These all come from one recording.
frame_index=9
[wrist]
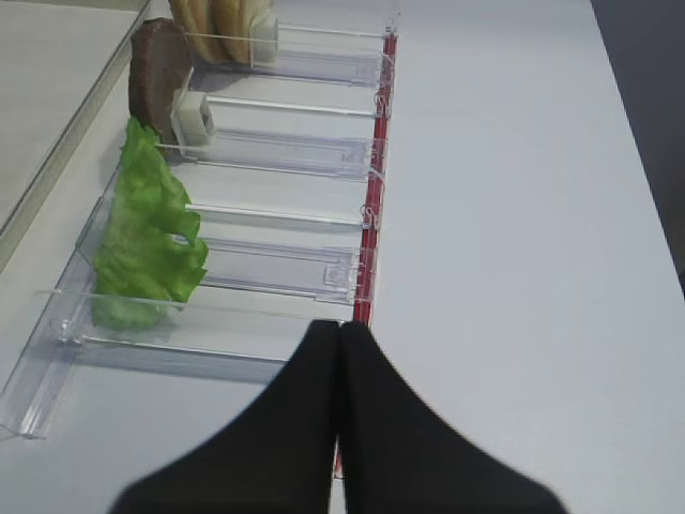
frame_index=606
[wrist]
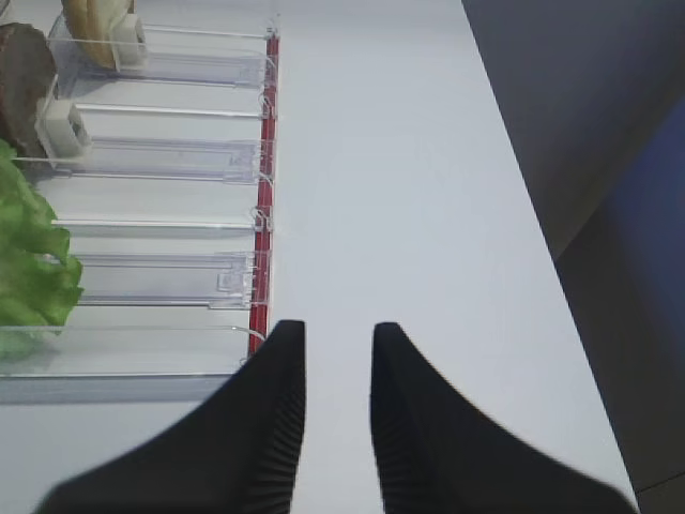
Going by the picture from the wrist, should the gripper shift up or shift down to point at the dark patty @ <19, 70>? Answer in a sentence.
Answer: Nudge it up.
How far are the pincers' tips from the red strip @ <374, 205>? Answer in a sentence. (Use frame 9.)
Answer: The gap is 25.8 centimeters.
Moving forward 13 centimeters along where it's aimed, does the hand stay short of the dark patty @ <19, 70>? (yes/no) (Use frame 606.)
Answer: yes
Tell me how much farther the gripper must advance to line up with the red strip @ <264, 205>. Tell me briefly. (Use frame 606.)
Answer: Around 25.2 centimeters to go.
